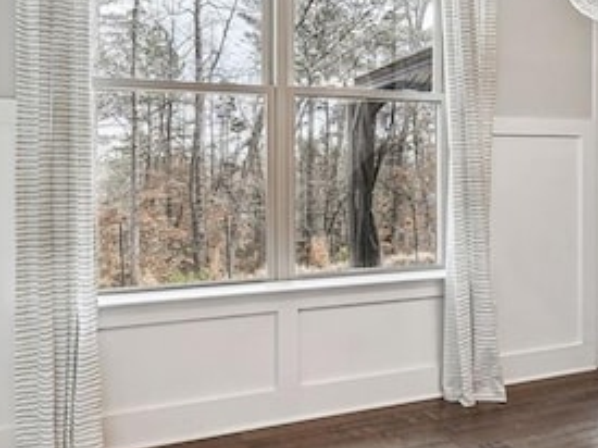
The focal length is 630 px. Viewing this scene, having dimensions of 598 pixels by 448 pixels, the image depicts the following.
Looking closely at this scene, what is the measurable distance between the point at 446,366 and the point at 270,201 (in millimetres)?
1174

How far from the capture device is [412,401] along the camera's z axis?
3065mm

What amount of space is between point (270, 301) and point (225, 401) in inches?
18.0

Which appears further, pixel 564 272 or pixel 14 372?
pixel 564 272

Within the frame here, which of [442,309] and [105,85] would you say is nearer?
[105,85]

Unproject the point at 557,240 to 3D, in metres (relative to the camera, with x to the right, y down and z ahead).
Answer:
(1.41, 0.09, 3.32)

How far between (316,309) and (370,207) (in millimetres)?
565

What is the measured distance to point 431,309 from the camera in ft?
10.1

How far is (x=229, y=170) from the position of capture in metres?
2.83

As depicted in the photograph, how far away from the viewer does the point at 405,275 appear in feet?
10.0

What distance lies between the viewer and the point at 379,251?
3.10 meters

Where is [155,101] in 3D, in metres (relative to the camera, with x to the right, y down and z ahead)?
(-0.60, -0.53, 2.71)

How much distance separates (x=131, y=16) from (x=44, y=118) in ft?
2.04

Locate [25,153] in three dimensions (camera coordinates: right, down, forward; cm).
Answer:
(-98, -26, 235)

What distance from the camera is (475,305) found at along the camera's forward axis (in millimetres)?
3000

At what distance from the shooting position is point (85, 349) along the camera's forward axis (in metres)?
2.44

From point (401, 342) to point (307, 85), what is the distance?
130 centimetres

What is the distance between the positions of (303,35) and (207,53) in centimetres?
45

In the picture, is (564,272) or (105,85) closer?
(105,85)

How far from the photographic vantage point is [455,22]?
9.37 feet

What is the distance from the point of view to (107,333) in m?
2.62
